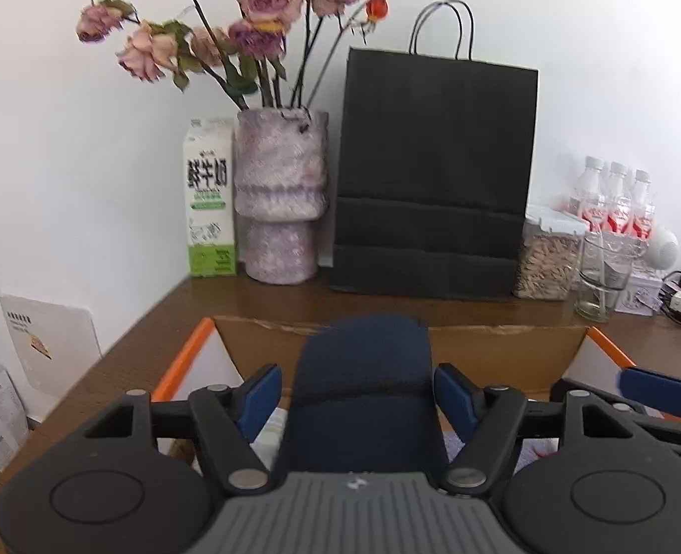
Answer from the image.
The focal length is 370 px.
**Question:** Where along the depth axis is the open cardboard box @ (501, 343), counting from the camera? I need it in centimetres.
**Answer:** Its depth is about 28.3 cm.

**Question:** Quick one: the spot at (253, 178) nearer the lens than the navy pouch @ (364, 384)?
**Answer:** No

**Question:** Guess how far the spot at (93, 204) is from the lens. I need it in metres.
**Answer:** That's 0.626 m.

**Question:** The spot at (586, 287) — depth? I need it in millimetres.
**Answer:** 453 mm.

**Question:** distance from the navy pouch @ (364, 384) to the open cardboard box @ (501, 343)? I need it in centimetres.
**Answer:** Just about 19.8 cm.

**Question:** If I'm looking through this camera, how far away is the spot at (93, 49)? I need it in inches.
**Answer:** Estimated at 20.0 in.

